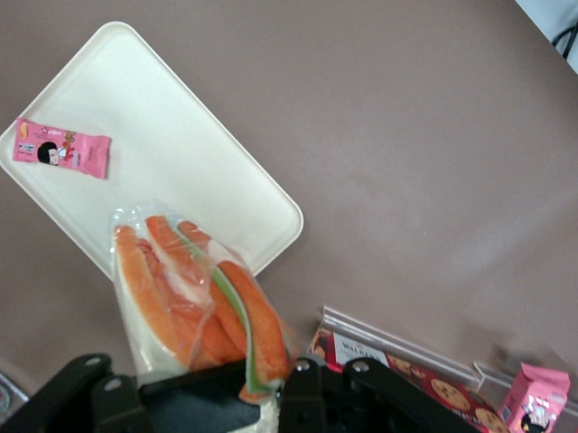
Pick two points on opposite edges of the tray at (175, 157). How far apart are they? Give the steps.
Actual span ≈ 27.3 cm
Edge pixels: (78, 246), (215, 117)
Span in the image = √((215 − 78)² + (246 − 117)²) = 188 px
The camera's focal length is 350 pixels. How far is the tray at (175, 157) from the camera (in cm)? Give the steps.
Distance from the camera = focal length × actual span / span in the image = 350 × 27.3 / 188 = 50.8 cm
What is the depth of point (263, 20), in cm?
45.4
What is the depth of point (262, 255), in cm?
48.7
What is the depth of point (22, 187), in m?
0.491
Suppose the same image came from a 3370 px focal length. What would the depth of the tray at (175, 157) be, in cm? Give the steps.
Distance from the camera = focal length × actual span / span in the image = 3370 × 27.3 / 188 = 489.4 cm
